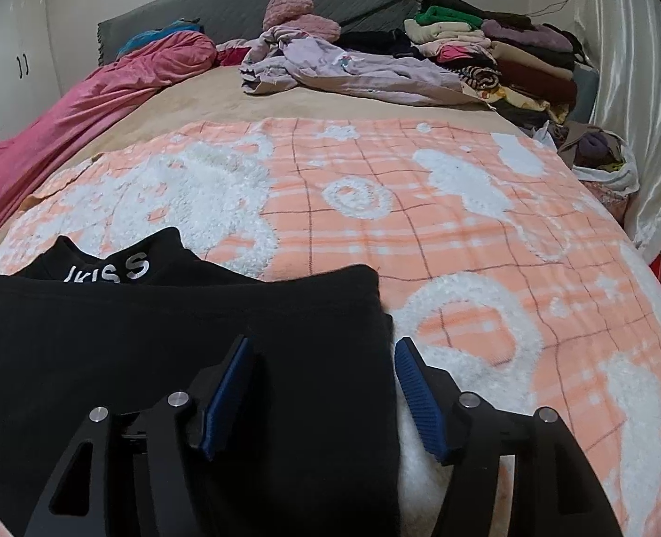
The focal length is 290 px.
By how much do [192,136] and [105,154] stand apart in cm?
22.3

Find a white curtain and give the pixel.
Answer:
(656,102)

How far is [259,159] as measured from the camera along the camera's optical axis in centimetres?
30.1

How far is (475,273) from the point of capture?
18.7 centimetres

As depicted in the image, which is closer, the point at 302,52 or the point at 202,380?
the point at 202,380

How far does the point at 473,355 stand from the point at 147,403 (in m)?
0.176

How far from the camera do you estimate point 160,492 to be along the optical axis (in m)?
0.038

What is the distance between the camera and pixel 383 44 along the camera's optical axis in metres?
1.176

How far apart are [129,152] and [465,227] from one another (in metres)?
0.512

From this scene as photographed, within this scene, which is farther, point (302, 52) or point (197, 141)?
point (302, 52)

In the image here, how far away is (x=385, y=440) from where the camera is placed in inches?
4.16

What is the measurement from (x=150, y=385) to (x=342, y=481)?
4.01 inches

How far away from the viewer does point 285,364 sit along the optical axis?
0.126 metres

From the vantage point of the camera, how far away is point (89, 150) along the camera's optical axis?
0.457 meters

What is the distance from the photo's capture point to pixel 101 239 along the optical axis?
217mm

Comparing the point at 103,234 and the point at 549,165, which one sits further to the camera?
the point at 549,165

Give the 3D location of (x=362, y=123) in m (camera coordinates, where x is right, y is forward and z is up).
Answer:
(0.050, 0.398, 0.220)

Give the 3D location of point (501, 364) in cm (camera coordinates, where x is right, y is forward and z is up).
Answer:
(9.9, 13.8, -5.5)

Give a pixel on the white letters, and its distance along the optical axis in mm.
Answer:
(107, 270), 161 mm
